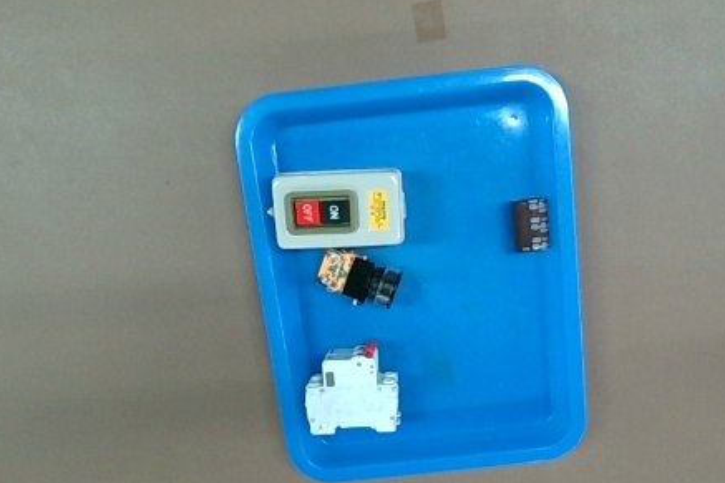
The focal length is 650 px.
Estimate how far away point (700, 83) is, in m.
0.523
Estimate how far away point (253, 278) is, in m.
0.559
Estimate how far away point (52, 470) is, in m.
0.602
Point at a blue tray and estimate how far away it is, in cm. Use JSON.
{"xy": [480, 332], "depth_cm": 57.3}
